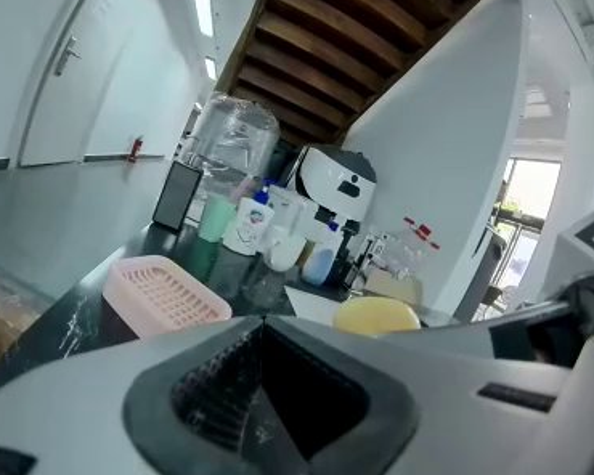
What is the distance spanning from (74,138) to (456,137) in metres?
3.173

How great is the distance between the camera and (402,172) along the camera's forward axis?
5.060 feet

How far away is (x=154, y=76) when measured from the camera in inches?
101.45

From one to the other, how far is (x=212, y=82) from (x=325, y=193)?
14.573 feet

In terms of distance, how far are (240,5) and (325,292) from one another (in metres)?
3.180

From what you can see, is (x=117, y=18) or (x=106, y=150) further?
(x=106, y=150)

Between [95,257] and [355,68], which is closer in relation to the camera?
[95,257]

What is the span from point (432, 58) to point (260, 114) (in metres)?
1.423

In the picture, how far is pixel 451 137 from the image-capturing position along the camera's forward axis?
1.240 m

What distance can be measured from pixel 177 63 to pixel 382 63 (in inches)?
129.65

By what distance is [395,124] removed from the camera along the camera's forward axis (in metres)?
1.722

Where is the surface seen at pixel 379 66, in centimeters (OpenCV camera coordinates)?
(72.8, -137.7, 167.9)

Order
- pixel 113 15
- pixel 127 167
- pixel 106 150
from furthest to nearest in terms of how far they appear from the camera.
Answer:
pixel 127 167 > pixel 106 150 > pixel 113 15

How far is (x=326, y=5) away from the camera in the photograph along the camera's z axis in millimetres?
1280

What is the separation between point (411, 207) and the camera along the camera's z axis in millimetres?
1401

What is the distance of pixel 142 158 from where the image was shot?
373.2 cm

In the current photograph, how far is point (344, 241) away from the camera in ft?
1.944

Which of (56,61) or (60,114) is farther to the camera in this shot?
(60,114)

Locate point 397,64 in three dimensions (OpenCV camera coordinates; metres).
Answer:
(0.829, -1.307, 1.564)

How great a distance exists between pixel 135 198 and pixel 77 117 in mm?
1010

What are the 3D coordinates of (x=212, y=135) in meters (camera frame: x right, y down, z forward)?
(-0.496, -0.605, 1.296)

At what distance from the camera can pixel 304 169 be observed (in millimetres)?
1600

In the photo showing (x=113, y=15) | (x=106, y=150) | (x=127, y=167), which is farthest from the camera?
(x=127, y=167)
